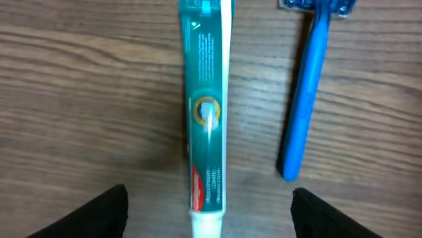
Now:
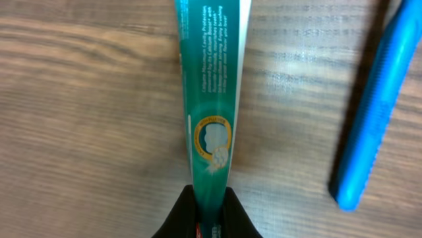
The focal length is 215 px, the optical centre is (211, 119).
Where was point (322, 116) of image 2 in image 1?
[270, 108]
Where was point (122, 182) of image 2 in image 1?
[98, 173]
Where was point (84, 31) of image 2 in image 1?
[72, 38]
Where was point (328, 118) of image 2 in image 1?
[273, 109]
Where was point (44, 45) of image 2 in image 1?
[32, 49]
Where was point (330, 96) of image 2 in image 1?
[274, 93]
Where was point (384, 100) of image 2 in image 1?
[309, 91]
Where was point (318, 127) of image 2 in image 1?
[267, 117]
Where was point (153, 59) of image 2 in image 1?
[132, 63]
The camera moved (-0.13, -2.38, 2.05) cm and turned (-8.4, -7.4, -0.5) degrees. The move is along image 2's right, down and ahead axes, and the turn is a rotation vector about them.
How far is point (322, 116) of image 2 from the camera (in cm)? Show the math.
In image 1: (270, 108)
Lens distortion: small
Without the rotation = (270, 108) rotated by (8.4, 7.4, 0.5) degrees = (303, 75)
Shift in y = 75 − 116 = -41 px
Pixels from centre = 75 − 119 = -44 px
Depth = (focal length × move down − pixels from centre × move ahead) ÷ shift = (215 × (-2.38) − (-44) × 2.05) ÷ (-41) = (-511.7 − (-90.2)) ÷ (-41) = -421.5 ÷ (-41) = 10.3 cm
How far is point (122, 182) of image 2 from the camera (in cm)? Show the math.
In image 1: (98, 173)
Lens distortion: small
Without the rotation = (98, 173) rotated by (8.4, 7.4, 0.5) degrees = (133, 138)
Shift in y = 138 − 182 = -44 px
Pixels from centre = 138 − 119 = 19 px
Depth = (focal length × move down − pixels from centre × move ahead) ÷ shift = (215 × (-2.38) − 19 × 2.05) ÷ (-44) = (-511.7 − 38.95) ÷ (-44) = -550.65 ÷ (-44) = 12.5 cm
